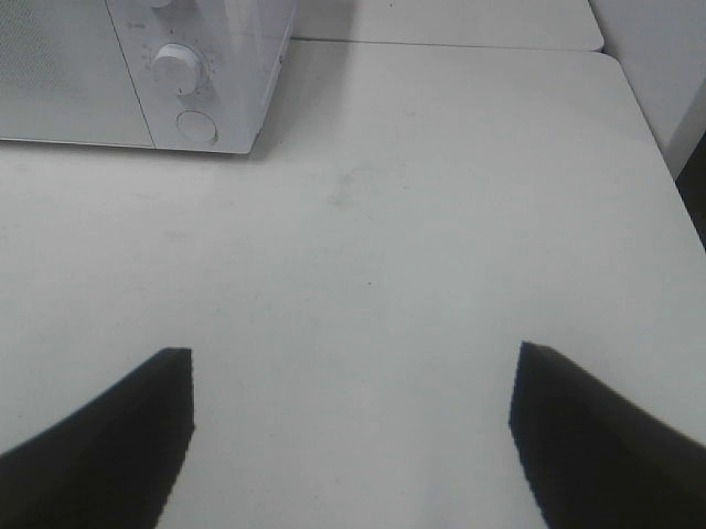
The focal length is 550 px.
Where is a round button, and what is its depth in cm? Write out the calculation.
Pixel: (196, 127)
Edge pixels: (178, 126), (215, 126)
Size in the image = 215 - 178 = 37 px
Actual size ≈ 3.5 cm
Distance from the camera = focal length * actual size / size in the image = 550 * 3.5 / 37 = 52.0 cm
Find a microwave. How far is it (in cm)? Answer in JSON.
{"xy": [150, 74], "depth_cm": 46.4}
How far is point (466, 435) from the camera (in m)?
0.365
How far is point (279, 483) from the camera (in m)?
0.345
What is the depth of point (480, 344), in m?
0.410
